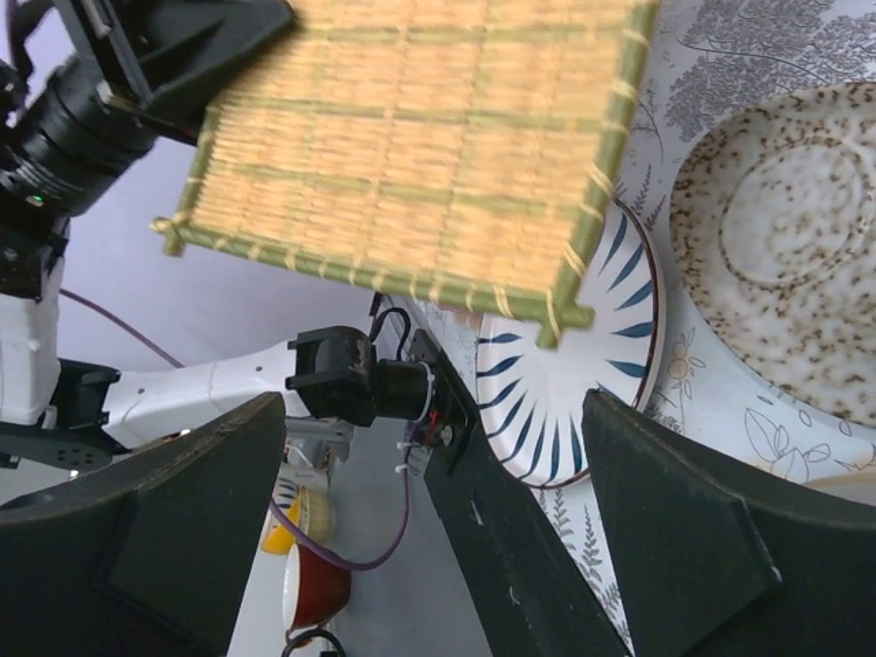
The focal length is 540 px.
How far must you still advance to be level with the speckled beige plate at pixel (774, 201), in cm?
11.9cm
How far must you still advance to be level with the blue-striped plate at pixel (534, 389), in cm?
14.1cm
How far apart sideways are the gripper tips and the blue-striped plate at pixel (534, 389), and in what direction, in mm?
71mm to the right
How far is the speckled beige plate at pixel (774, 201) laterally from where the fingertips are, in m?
0.152m to the right
